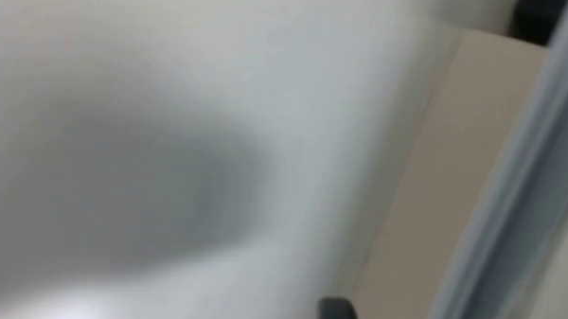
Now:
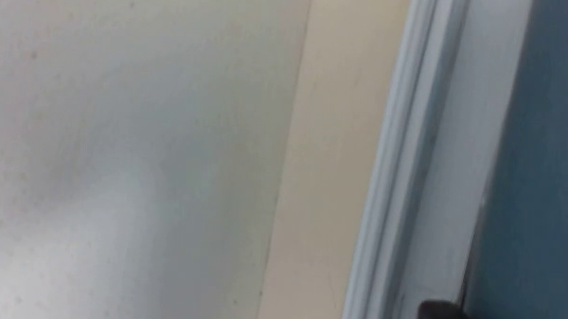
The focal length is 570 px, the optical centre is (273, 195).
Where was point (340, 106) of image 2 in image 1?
[449, 149]
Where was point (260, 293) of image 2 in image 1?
[358, 283]
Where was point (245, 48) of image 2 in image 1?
[399, 94]
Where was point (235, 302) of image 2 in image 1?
[344, 283]
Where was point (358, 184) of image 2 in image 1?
[454, 210]
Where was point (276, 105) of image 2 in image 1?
[404, 139]
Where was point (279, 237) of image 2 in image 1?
[381, 241]
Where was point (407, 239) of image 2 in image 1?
[495, 252]
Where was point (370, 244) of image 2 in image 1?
[465, 252]
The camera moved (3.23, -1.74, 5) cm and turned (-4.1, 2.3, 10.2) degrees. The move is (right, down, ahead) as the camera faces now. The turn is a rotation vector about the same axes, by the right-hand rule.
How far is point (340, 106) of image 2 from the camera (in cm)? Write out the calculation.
Same point in image 1: (449, 149)
Lens distortion: small
Corrected for the turn = (449, 149) rotated by (4.1, -2.3, -10.2) degrees = (412, 80)
Disparity in x = 412 - 340 = 72 px
Pixels from centre = 412 - 273 = 139 px
Depth = (focal length * move right - pixels from centre * move ahead) / disparity = (570 * 3.23 - 139 * 5) / 72 = (1841.1 - 695) / 72 = 1146.1 / 72 = 15.9 cm
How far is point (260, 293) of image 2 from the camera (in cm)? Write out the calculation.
Same point in image 1: (358, 283)
Lens distortion: small
Corrected for the turn = (358, 283) rotated by (4.1, -2.3, -10.2) degrees = (345, 227)
Disparity in x = 345 - 260 = 85 px
Pixels from centre = 345 - 273 = 72 px
Depth = (focal length * move right - pixels from centre * move ahead) / disparity = (570 * 3.23 - 72 * 5) / 85 = (1841.1 - 360) / 85 = 1481.1 / 85 = 17.4 cm
